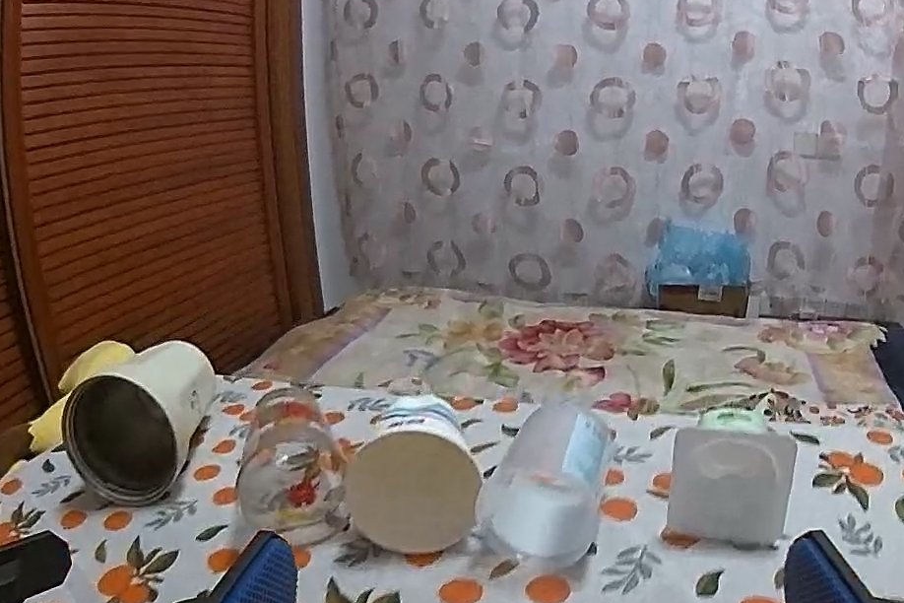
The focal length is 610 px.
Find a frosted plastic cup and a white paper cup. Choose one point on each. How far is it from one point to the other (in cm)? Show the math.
Frosted plastic cup: at (530, 508), depth ≈ 31.0 cm
White paper cup: at (415, 482), depth ≈ 29.3 cm
Offset in the image plane ≈ 5.9 cm
Depth offset = 31.0 − 29.3 = 1.7 cm
Distance = √(offset in the image plane² + depth offset²) = √(5.9² + 1.7²) = 6.1 cm
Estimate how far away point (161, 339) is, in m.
1.03
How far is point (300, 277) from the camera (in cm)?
154.9
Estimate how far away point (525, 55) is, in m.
1.98
